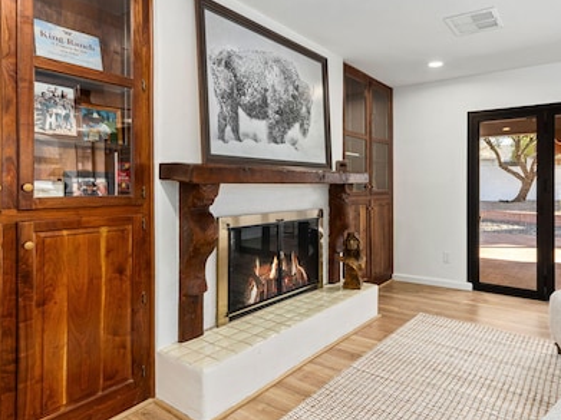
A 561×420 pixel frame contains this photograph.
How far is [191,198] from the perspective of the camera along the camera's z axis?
87.3 inches

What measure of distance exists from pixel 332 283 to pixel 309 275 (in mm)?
274

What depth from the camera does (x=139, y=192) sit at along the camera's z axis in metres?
2.17

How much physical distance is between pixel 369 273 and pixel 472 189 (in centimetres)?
150

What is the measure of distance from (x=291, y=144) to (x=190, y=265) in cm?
126

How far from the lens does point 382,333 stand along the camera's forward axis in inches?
118

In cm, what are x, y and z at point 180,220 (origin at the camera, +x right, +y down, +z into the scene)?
(-55, 6, 230)

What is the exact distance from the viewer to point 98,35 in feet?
6.84

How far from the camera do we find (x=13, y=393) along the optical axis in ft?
5.91

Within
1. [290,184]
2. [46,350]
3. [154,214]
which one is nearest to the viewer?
[46,350]

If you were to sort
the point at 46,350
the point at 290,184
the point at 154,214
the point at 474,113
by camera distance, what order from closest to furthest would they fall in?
the point at 46,350, the point at 154,214, the point at 290,184, the point at 474,113

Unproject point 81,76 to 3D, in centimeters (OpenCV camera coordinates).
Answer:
(-93, -64, 198)

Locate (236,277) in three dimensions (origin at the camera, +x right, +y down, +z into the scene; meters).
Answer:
(-0.28, 0.46, 2.66)

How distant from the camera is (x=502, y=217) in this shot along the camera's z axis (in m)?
3.82

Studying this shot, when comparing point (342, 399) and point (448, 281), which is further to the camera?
point (448, 281)

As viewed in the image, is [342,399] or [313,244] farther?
[313,244]

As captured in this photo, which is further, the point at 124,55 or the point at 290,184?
the point at 290,184

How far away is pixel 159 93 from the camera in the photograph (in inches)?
86.7

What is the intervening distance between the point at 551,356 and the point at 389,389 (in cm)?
124

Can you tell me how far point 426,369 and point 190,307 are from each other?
5.05ft

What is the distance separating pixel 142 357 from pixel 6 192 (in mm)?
1043

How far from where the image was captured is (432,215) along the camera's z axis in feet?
14.0

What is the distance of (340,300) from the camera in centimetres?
298
